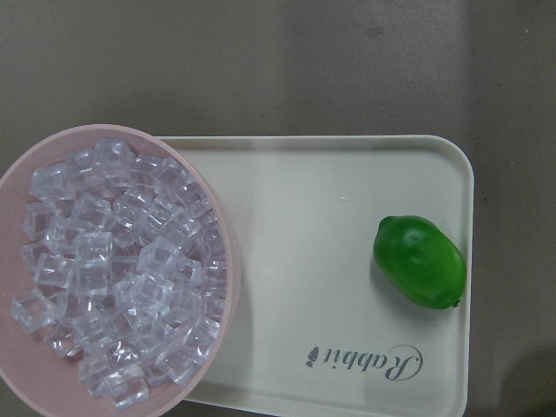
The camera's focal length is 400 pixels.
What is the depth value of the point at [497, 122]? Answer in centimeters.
About 30.0 cm
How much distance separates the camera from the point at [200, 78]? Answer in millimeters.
About 363 mm
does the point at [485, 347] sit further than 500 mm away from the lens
No
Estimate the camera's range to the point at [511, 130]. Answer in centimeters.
About 29.8 cm
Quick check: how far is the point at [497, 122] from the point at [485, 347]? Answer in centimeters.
About 16.7 cm
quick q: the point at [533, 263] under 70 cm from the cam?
Yes
